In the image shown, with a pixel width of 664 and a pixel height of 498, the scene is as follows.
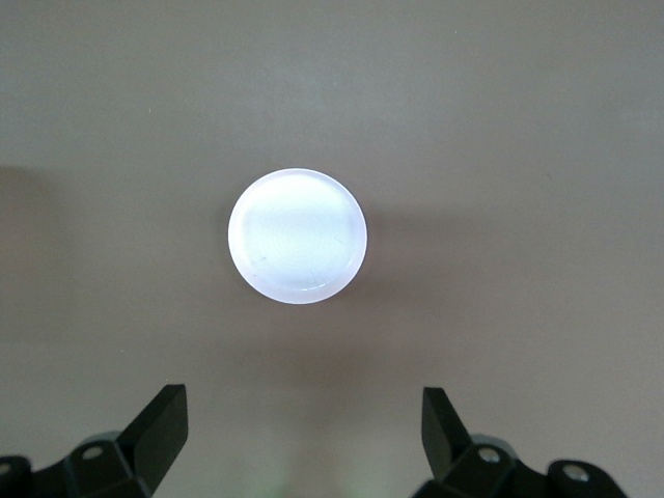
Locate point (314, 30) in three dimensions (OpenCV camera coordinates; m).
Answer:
(-0.024, -0.273, 0.495)

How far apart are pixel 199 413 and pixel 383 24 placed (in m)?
0.608

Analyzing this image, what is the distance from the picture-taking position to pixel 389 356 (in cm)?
59.5

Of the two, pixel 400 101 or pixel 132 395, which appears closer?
pixel 400 101

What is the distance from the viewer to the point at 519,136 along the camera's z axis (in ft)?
1.716

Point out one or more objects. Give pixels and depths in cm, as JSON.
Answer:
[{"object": "white plate", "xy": [298, 234], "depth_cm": 55.1}]

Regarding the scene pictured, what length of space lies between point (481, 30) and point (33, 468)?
3.048 feet

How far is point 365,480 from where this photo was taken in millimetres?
645

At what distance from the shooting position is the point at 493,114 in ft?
1.696

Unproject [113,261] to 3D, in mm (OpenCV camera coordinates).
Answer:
(-312, 16, 563)

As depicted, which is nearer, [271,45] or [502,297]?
[271,45]

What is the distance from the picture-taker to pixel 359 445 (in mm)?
629

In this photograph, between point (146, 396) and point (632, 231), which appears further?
point (146, 396)

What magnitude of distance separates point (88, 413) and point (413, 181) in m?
0.601

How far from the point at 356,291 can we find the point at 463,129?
0.260m

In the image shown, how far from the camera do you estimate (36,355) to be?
0.593 metres

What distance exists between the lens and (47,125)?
0.520m

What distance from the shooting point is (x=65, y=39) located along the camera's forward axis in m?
0.497
